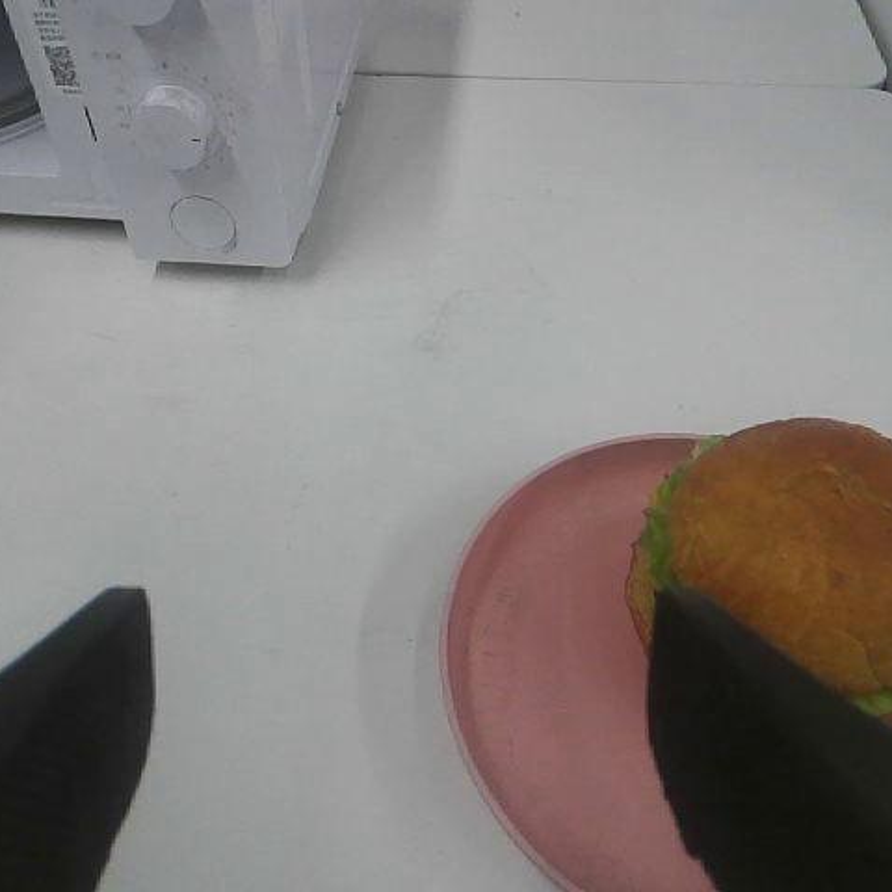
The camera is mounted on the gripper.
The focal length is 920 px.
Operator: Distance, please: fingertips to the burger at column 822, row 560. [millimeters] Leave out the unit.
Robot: 227
